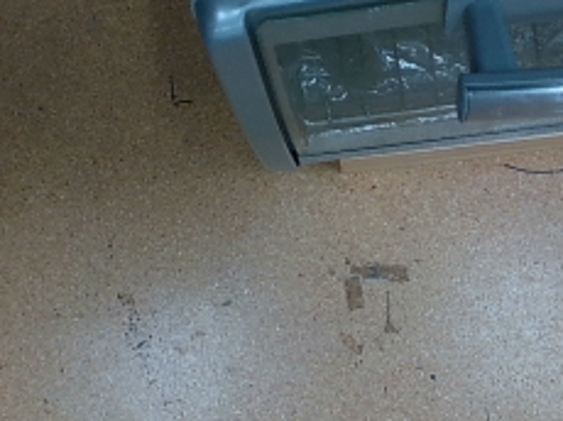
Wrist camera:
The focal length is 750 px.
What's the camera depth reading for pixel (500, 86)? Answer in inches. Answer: about 10.4 inches
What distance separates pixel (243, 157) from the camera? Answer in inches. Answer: about 20.9 inches
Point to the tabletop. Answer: (282, 341)
